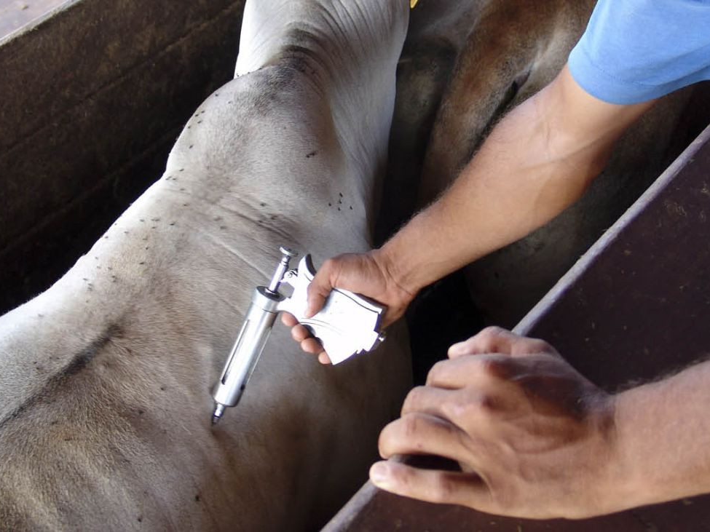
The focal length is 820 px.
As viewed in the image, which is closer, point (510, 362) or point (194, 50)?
point (510, 362)

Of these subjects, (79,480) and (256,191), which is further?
(256,191)

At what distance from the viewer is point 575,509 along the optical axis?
68 centimetres

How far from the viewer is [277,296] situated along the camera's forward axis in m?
0.93

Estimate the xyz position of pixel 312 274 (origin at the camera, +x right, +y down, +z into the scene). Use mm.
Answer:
(-50, 10, 962)

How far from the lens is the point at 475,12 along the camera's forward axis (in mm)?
1848

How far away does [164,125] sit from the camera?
188cm

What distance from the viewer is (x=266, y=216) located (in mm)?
1301

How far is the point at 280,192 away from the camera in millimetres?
1338

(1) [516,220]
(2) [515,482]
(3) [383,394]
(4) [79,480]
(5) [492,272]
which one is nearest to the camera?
(2) [515,482]

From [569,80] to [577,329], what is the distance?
13.5 inches

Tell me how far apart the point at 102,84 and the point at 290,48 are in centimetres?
41

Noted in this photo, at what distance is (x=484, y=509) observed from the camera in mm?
707

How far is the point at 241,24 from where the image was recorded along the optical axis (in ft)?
6.30

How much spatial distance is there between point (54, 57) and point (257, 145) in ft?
1.60

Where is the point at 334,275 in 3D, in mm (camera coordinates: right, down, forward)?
(-26, 12, 1062)

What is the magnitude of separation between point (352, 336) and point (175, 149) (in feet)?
2.04

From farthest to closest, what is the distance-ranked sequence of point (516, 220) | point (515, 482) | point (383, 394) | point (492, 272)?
point (492, 272)
point (383, 394)
point (516, 220)
point (515, 482)

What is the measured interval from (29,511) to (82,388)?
159mm

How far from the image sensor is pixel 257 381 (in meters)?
1.13

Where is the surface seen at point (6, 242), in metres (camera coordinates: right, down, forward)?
(-0.70, -0.05, 1.64)

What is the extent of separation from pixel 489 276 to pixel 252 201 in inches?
24.0

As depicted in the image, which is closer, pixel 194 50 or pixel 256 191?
pixel 256 191
